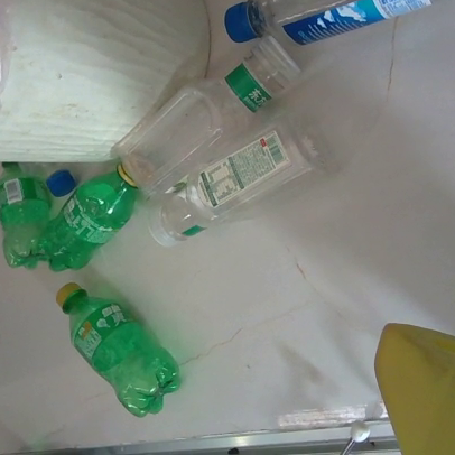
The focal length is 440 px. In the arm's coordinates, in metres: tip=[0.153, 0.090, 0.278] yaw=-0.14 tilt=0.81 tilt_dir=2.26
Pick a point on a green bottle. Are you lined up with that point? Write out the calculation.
Green bottle: pixel (111, 341)
Where the gripper would land, going straight down: (412, 251)
Error right in the picture ≈ -0.246 m
Error up in the picture ≈ -0.096 m
Picture right, in the arm's axes = (cos(yaw), sin(yaw)) = (cos(-0.14), sin(-0.14)) = (0.990, -0.140)
Picture up, in the arm's axes = (-sin(yaw), cos(yaw)) = (0.140, 0.990)
Move = error right * picture right + error up * picture up = -0.246 * (0.990, -0.140) + (-0.096) * (0.140, 0.990) = (-0.257, -0.061) m
Target = tip + move = (0.153, 0.090) + (-0.257, -0.061) = (-0.104, 0.029) m
Length of the move = sqrt((-0.257)^2 + (-0.061)^2) = 0.264 m
Lined up (within 0.02 m)? 0.264 >= 0.02, so no
